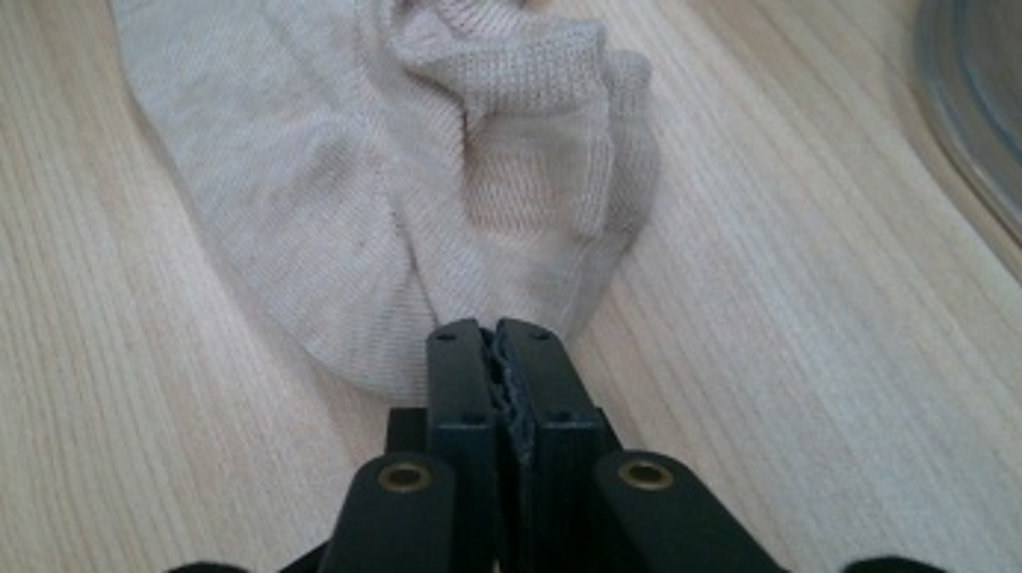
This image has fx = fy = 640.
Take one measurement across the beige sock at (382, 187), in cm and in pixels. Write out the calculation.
Physical size ~ 8.9 cm
Edges: (187, 187), (651, 187)
Size in pixels = 651 - 187 = 464 px
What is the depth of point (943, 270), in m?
0.108
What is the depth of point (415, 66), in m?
0.106
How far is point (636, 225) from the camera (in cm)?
11.5
